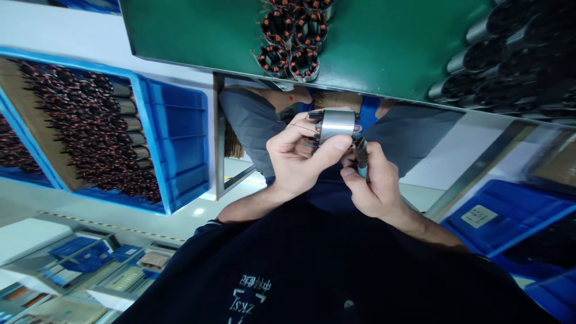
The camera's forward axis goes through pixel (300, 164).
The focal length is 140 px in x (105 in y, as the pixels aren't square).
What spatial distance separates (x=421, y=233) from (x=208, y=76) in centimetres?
64.7

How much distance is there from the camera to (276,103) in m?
0.544

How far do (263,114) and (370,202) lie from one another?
404 mm

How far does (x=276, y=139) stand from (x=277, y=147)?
1.3 cm

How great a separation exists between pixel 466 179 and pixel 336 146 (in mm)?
632

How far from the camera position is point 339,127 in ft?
0.386

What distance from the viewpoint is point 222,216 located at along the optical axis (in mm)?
310

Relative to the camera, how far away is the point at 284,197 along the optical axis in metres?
0.195

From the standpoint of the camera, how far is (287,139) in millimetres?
151

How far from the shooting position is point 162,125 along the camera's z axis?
312mm

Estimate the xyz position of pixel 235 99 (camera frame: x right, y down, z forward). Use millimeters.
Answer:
(-174, -231, 380)

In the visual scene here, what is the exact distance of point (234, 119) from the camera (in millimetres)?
404

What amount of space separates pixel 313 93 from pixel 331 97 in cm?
11.6

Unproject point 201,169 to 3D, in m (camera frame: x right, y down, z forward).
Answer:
(-0.356, 0.030, 0.508)

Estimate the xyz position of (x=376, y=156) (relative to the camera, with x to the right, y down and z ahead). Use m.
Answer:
(0.085, -0.011, 0.157)

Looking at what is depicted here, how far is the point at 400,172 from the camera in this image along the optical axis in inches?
16.25

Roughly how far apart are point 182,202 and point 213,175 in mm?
147

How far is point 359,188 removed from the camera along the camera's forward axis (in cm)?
16.3
